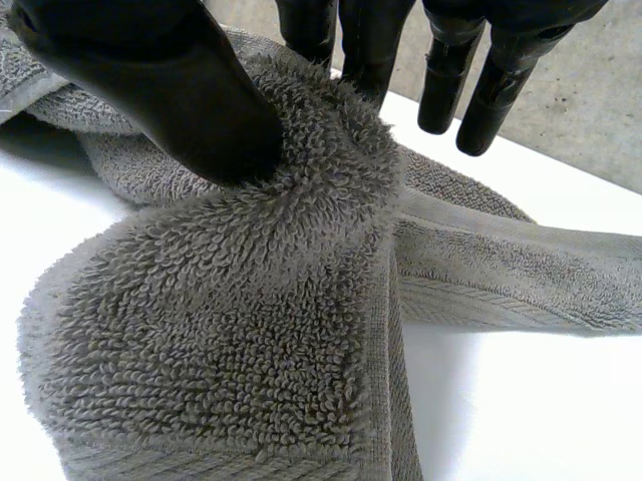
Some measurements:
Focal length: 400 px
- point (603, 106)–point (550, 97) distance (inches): 2.6
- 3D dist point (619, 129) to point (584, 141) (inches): 1.6
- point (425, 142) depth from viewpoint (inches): 21.1
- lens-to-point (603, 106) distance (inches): 20.7
